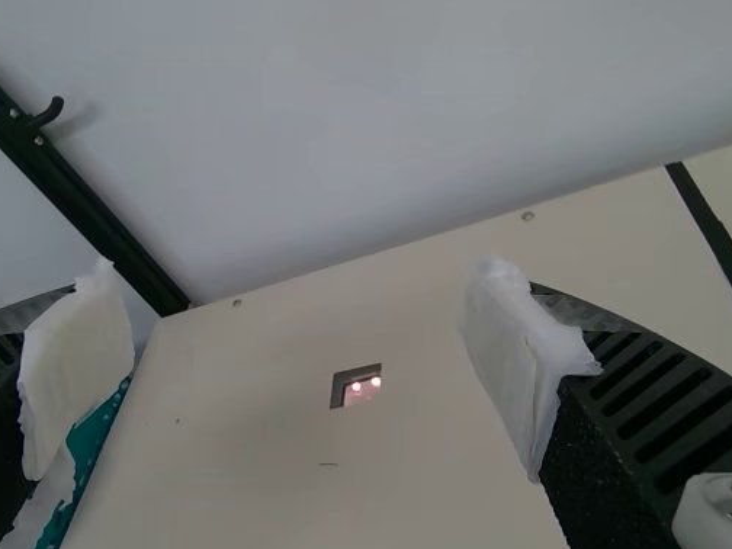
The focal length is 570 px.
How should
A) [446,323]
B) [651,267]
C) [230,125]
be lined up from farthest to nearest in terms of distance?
[230,125] > [446,323] > [651,267]

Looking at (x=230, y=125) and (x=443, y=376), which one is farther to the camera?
(x=230, y=125)

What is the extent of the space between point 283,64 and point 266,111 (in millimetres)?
66

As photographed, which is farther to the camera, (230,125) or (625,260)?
(230,125)

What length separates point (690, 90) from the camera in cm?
68.9

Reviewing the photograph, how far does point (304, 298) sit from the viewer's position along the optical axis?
81.0 centimetres

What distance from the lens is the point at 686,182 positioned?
25.93 inches

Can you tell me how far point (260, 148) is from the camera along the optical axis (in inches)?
30.36

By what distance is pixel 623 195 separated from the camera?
68.5cm

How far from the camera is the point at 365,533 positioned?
52.4cm

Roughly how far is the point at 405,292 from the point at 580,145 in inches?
11.26

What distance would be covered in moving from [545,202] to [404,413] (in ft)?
1.083

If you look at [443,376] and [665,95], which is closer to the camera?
[443,376]

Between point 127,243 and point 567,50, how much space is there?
2.169ft

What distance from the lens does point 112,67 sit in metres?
0.703

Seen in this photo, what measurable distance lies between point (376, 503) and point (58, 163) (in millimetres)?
626

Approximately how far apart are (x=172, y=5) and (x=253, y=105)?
0.475ft

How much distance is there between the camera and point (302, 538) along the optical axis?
54.7 cm

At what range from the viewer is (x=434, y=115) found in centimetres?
72.6

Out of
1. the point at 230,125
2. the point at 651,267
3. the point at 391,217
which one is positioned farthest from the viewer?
the point at 391,217

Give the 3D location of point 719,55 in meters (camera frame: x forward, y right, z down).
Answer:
(0.663, 0.390, -0.241)

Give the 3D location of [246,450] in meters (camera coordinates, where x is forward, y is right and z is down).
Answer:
(0.658, -0.142, 0.209)

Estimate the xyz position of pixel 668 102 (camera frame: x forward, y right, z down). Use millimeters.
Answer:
(698, 355, -202)
